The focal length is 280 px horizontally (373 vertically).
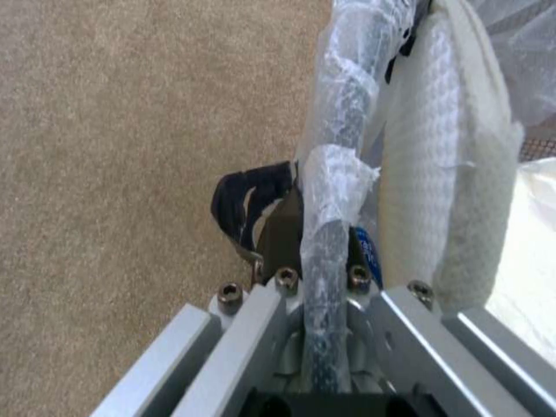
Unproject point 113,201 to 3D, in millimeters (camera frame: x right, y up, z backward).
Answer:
(-192, 8, -332)

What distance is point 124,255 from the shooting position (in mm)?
321

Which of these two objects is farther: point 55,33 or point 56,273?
point 55,33

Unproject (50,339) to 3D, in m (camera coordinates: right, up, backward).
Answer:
(-0.224, -0.096, -0.278)

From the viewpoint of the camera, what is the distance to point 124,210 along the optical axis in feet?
1.094

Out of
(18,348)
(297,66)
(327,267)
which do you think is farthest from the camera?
(297,66)

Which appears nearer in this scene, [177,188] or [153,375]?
[153,375]

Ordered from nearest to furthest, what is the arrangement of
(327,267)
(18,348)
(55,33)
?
(327,267) < (18,348) < (55,33)

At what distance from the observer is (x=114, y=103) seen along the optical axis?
0.362 meters

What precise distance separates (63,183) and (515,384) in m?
0.394

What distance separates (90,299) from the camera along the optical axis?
0.298 m

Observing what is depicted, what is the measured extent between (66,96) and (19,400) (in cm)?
25.2

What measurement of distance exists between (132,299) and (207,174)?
146 mm

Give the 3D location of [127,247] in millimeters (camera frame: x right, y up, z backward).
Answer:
(-171, -32, -324)

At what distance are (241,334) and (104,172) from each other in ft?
1.092

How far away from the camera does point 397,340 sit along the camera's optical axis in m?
0.081

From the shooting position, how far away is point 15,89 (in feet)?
1.072

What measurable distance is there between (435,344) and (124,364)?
314mm

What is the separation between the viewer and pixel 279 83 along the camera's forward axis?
46.7cm

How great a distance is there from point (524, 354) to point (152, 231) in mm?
341

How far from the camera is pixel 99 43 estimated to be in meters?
0.376

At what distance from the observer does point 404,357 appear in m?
0.078

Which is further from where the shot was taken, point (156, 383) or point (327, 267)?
point (327, 267)
